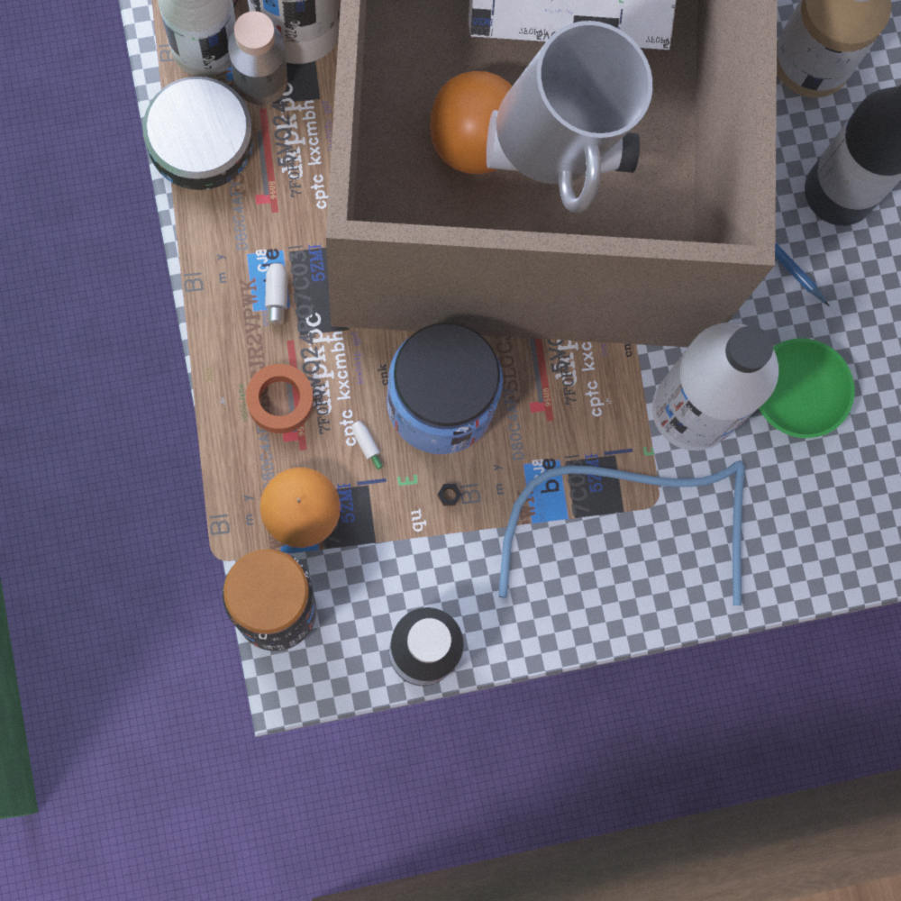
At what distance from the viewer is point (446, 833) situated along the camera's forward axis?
1.957 meters

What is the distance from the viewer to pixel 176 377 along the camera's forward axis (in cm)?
204.6

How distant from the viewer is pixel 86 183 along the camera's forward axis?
2.087 meters

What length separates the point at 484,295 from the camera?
120.2 centimetres

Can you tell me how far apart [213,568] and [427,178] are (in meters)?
0.810

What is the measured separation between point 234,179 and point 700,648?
959mm

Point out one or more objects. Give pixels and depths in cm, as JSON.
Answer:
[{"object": "plug", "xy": [276, 294], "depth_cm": 129.0}]

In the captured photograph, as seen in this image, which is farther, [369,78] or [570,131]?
[369,78]

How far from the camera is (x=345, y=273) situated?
1165 millimetres

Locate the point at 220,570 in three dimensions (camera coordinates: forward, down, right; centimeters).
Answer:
(200.3, 14.6, -27.9)

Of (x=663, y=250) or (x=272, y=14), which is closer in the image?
(x=663, y=250)

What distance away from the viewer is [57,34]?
83.59 inches

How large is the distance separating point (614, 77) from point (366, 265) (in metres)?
0.227

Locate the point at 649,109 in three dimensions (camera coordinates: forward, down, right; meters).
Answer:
(1.352, -0.279, 0.163)

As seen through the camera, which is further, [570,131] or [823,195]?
[823,195]

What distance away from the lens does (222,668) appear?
6.496 ft

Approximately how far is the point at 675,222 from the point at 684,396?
7.90 inches

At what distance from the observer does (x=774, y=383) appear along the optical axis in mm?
1172
